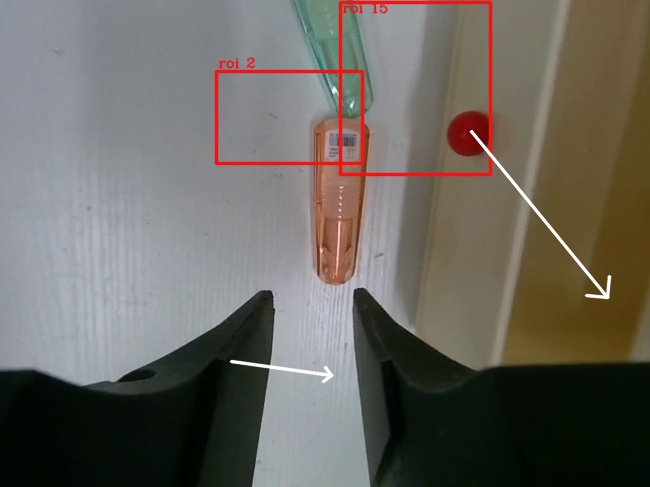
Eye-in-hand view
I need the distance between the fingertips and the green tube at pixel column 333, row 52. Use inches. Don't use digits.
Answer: five inches
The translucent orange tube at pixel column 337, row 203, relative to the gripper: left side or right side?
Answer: right
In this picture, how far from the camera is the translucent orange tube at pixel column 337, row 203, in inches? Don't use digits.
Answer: eight inches
